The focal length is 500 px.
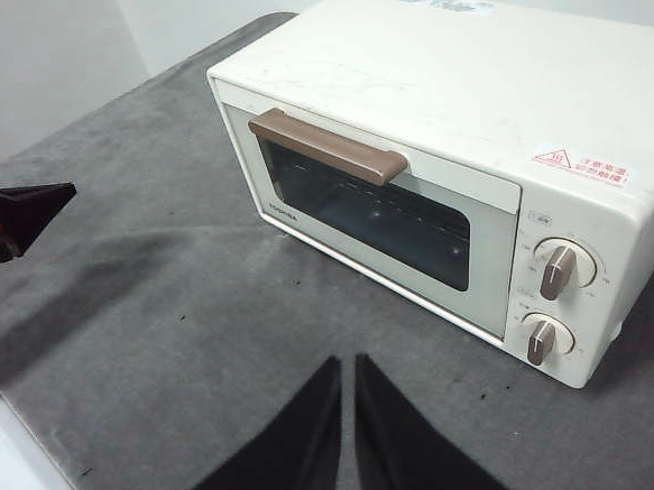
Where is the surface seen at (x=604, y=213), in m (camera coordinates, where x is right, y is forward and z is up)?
(0.147, 0.265, 0.017)

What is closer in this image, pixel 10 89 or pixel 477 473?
pixel 477 473

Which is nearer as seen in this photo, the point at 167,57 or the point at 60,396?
the point at 60,396

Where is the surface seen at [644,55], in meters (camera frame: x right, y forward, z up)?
(0.224, 0.352, 0.134)

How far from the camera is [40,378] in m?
0.496

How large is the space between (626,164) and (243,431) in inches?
13.47

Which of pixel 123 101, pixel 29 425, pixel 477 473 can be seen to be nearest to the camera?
pixel 477 473

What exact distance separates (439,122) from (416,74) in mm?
68

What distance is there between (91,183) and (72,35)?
87.9 centimetres

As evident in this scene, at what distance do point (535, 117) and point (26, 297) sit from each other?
552 millimetres

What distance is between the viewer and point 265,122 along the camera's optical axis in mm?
397

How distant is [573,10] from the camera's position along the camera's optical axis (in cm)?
67.9

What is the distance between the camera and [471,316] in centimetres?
41.7

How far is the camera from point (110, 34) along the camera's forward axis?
1435mm

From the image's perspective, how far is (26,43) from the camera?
1317 millimetres

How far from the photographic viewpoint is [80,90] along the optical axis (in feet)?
4.769

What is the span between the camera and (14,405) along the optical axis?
18.91 inches

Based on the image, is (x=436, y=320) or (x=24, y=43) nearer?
(x=436, y=320)

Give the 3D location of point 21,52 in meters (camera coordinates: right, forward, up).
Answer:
(-0.772, 1.318, 0.489)

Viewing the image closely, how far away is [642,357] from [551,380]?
0.257 ft

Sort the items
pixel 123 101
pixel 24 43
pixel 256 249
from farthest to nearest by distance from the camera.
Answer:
pixel 24 43, pixel 123 101, pixel 256 249

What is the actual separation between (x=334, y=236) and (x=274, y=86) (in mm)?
160

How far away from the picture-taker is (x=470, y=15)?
43.6 centimetres
